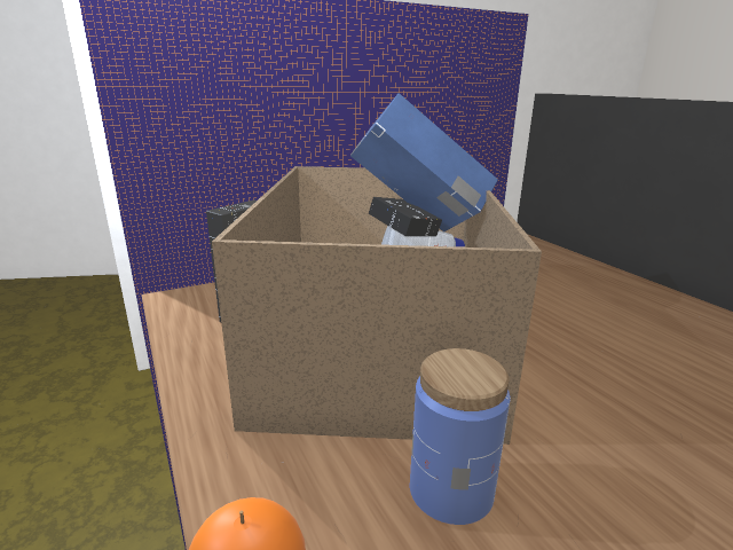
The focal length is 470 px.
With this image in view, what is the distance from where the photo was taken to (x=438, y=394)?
1.220 ft

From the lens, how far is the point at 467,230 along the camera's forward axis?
786mm

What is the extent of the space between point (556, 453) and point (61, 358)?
2.393 meters

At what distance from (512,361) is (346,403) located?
17.6cm

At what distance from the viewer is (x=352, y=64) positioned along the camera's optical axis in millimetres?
956

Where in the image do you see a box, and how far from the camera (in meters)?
(424, 164), 0.617 meters

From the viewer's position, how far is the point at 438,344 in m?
0.465

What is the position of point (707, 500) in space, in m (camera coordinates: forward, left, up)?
(0.443, -0.320, -0.211)

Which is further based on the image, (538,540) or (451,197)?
(451,197)

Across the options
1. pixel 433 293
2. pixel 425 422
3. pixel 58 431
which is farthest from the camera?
pixel 58 431

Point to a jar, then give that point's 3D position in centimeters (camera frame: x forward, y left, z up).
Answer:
[458,434], at (37.2, -7.3, -12.6)

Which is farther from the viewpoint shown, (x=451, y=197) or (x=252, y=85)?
(x=252, y=85)

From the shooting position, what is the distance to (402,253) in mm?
430

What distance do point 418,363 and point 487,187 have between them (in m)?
0.297

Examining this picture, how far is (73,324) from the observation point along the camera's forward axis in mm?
2523

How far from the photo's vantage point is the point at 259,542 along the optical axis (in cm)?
31.5

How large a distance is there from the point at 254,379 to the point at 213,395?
0.383 ft

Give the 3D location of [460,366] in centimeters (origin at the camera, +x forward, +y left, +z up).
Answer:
(39.9, -8.0, -7.7)

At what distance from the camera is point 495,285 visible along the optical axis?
1.435 ft
